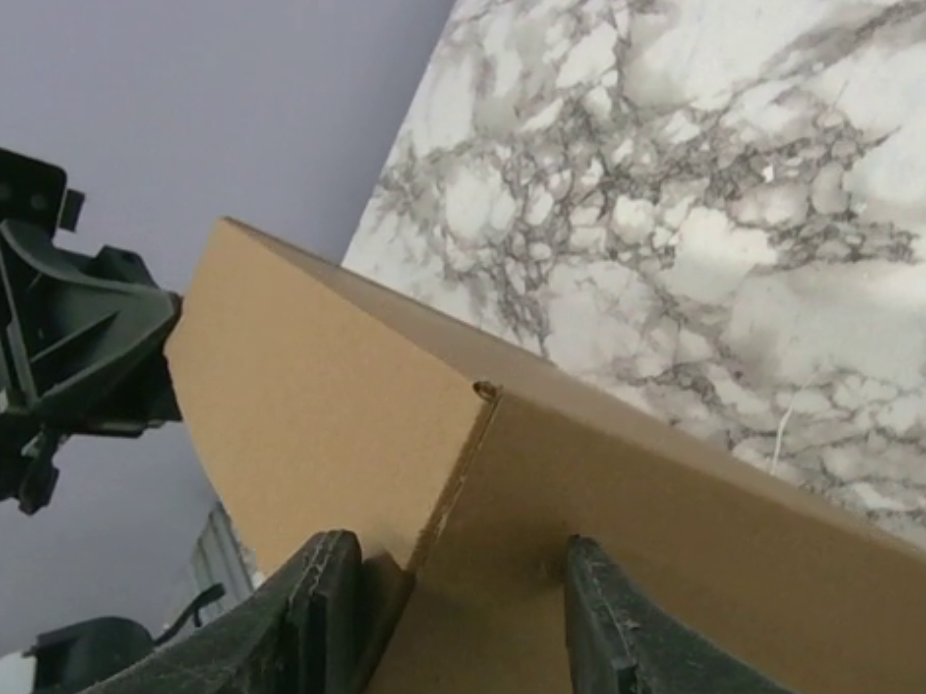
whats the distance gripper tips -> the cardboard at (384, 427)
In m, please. 0.028
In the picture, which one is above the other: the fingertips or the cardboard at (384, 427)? the cardboard at (384, 427)
